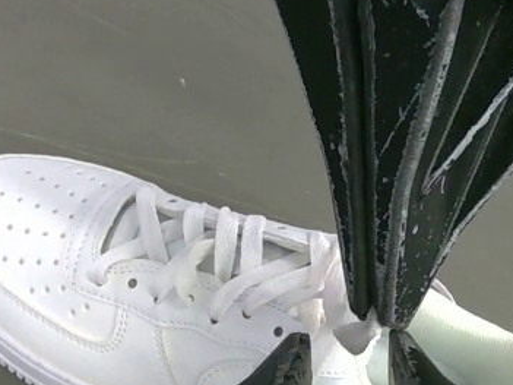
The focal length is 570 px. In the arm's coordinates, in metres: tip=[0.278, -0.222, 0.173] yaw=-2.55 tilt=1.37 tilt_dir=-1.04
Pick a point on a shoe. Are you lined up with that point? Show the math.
Shoe: at (129, 299)
Spot straight below the gripper: (347, 345)
Gap right in the picture ≈ -0.065 m
Gap up in the picture ≈ 0.043 m
Picture right, in the arm's axes = (cos(yaw), sin(yaw)) = (cos(-2.55), sin(-2.55)) = (-0.830, -0.558)
Picture up, in the arm's axes = (-sin(yaw), cos(yaw)) = (0.558, -0.830)
Move = gap right × picture right + gap up × picture up = -0.065 × (-0.830, -0.558) + 0.043 × (0.558, -0.830) = (0.078, 0.001) m
Target = tip + move = (0.278, -0.222) + (0.078, 0.001) = (0.356, -0.221) m
Length of the move = √(0.078² + 0.001²) = 0.078 m
Lined up (within 0.02 m)? 0.078 ≥ 0.02, so no
